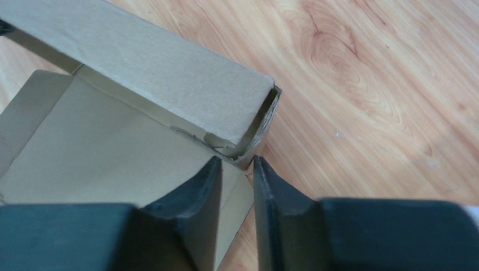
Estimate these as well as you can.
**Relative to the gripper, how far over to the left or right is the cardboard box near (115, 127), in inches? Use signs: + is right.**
-4.3

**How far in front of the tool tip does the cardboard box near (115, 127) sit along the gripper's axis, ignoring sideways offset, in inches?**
2.7

